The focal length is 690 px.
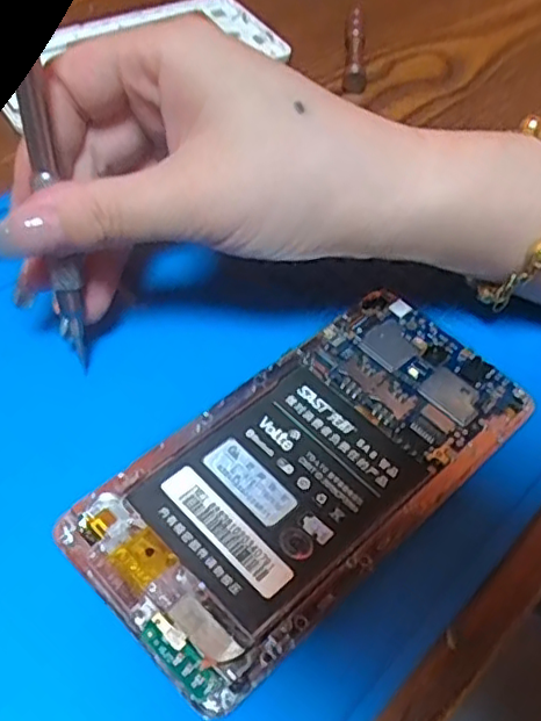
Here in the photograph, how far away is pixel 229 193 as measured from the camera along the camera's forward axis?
18.9cm

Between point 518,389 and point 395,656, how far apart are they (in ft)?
0.324

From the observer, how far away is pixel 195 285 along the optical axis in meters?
0.250

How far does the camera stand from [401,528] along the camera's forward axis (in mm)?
194

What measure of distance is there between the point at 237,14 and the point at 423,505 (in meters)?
0.305

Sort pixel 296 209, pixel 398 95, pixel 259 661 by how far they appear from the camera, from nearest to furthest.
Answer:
pixel 259 661 < pixel 296 209 < pixel 398 95

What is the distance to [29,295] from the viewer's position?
22.0 centimetres

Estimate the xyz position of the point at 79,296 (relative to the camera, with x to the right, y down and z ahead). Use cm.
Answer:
(-5.9, -2.0, 21.8)

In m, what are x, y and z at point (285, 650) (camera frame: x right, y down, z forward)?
(0.004, 0.074, 0.172)

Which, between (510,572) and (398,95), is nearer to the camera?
(510,572)

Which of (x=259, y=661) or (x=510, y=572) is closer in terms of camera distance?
(x=259, y=661)

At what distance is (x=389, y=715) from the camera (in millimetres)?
169

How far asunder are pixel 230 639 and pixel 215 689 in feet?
0.040

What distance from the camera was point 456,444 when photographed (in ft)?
0.691

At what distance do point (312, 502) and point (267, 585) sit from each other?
0.094ft

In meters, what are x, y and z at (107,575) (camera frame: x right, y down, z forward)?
(-0.044, 0.058, 0.184)

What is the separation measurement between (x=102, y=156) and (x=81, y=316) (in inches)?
1.95

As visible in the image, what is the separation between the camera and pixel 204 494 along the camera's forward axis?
20.0cm

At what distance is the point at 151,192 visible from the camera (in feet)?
0.630

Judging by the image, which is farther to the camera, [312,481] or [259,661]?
[312,481]

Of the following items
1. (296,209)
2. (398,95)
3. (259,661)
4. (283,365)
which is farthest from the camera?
(398,95)

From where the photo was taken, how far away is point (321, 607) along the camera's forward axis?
17.9 cm
